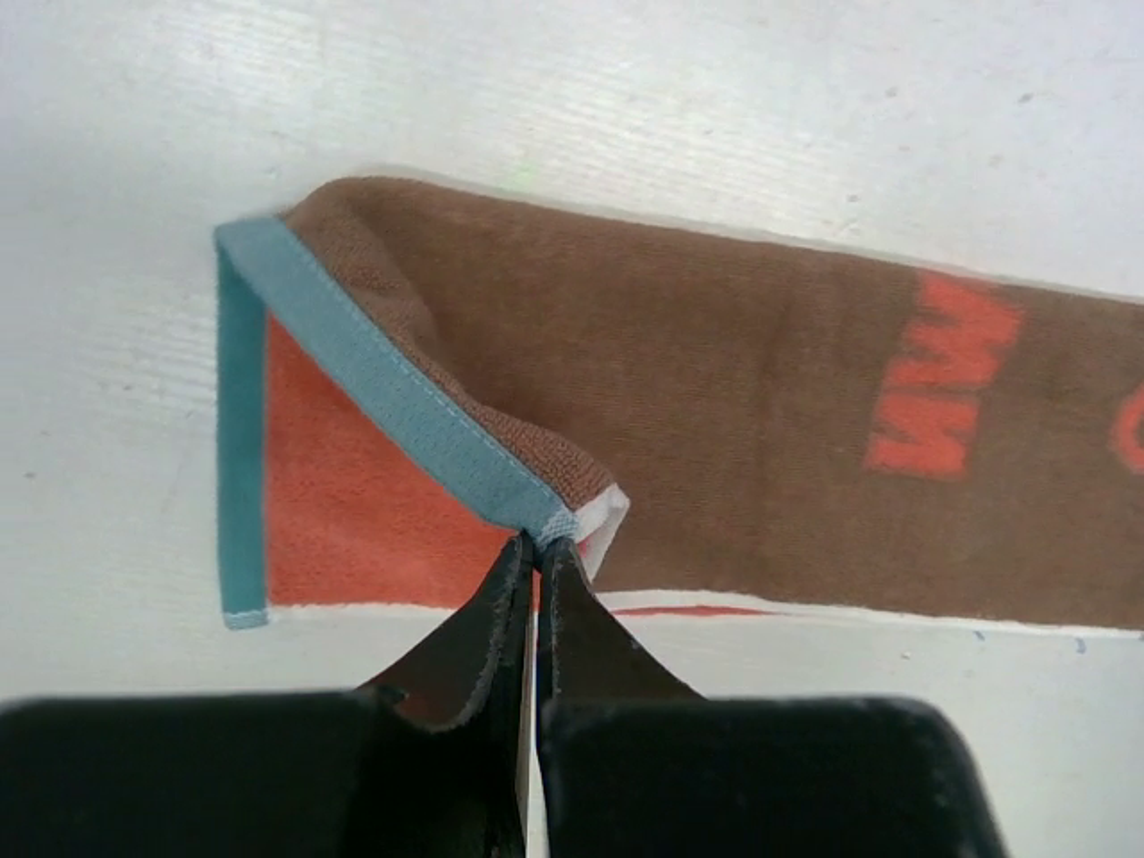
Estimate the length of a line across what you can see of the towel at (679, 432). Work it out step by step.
Real span: about 12.8 cm
Edge pixels: (679, 609), (680, 228)
Apparent span = sqrt((680 - 679)^2 + (609 - 228)^2) = 381 px
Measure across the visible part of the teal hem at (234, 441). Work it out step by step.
Real span: about 1.3 cm
Edge pixels: (216, 441), (263, 441)
Apparent span = 263 - 216 = 47 px
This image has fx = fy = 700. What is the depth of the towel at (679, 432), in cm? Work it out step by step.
Distance from the camera = focal length * real span / apparent span = 700 * 12.8 / 381 = 23.5 cm
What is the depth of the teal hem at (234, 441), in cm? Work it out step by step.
Distance from the camera = focal length * real span / apparent span = 700 * 1.3 / 47 = 19.4 cm
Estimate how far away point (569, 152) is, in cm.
19.3
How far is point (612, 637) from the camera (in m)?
0.093
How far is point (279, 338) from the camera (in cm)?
19.4
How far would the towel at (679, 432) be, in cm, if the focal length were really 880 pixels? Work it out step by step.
Distance from the camera = focal length * real span / apparent span = 880 * 12.8 / 381 = 29.6 cm
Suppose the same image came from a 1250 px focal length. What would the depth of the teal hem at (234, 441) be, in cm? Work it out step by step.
Distance from the camera = focal length * real span / apparent span = 1250 * 1.3 / 47 = 34.6 cm
